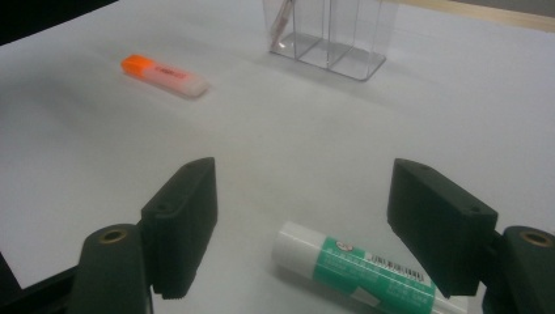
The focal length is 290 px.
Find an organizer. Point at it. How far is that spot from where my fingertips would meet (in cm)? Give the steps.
Where the fingertips would meet: at (299, 173), depth ≈ 11.2 cm
Organizer: at (326, 33), depth ≈ 27.6 cm
Ahead = object depth - fingertip depth = 27.6 - 11.2 = 16.4 cm
Right of the fingertips ≈ 3.9 cm
Down from the fingertips ≈ -12.7 cm
Straight-line distance = √(ahead² + right² + down²) = √(16.4² + 3.9² + (-12.7)²) = 21.1 cm
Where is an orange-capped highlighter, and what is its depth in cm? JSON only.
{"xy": [182, 81], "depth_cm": 29.1}
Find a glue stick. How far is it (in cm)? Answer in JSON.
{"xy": [394, 288], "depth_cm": 13.6}
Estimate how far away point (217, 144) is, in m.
0.246
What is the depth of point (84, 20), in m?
0.445
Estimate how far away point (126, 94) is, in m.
0.305
